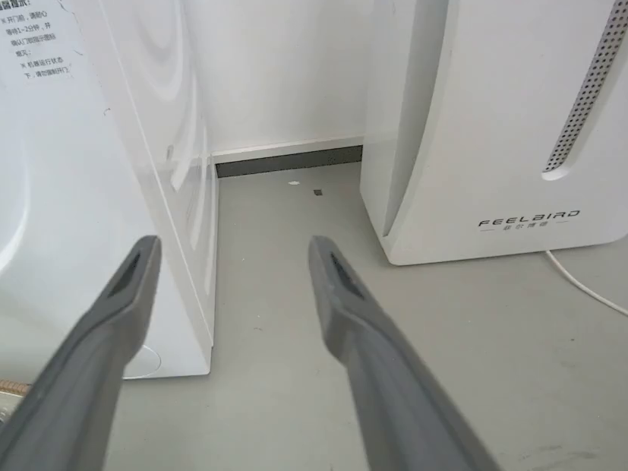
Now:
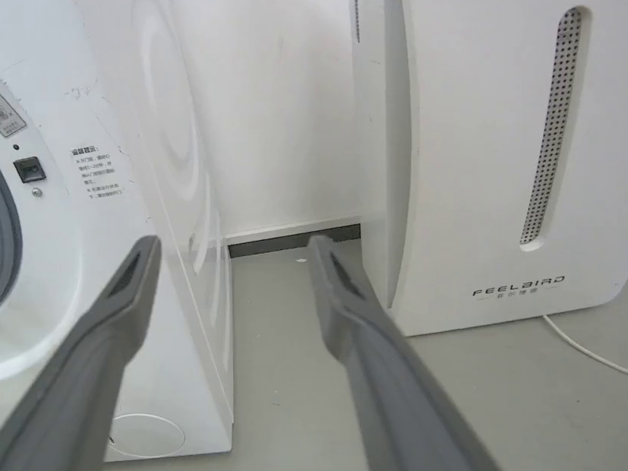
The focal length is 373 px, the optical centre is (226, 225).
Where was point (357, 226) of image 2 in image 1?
[358, 148]
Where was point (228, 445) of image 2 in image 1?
[206, 368]
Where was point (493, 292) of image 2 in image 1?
[501, 223]
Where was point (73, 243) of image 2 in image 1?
[16, 142]
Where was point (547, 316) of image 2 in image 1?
[549, 251]
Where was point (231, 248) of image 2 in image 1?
[219, 166]
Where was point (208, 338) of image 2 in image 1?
[187, 262]
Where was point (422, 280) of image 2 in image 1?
[427, 208]
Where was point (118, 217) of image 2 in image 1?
[66, 107]
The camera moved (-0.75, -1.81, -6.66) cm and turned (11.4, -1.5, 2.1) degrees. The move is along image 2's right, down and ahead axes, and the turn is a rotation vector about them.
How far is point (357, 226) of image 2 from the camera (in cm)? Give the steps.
Same point in image 1: (358, 148)
Lens distortion: small
Without the rotation = (358, 148) rotated by (-11.4, 1.5, -2.1) degrees = (365, 218)
Shift in x = 365 - 357 = 8 px, too small to triangulate
Depth by eye ≈ 92.0 cm
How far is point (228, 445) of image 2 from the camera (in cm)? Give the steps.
Same point in image 1: (206, 368)
Lens distortion: small
Without the rotation = (206, 368) rotated by (-11.4, 1.5, -2.1) degrees = (221, 462)
Shift in y = 462 - 445 = 17 px
Pixels from centre = 462 - 225 = 237 px
Depth = (focal length × move down - pixels from centre × move ahead) / shift = (373 × (-1.81) - 237 × (-6.66)) / 17 = (-675.13 - (-1578.42)) / 17 = 903.29 / 17 = 53.1 cm
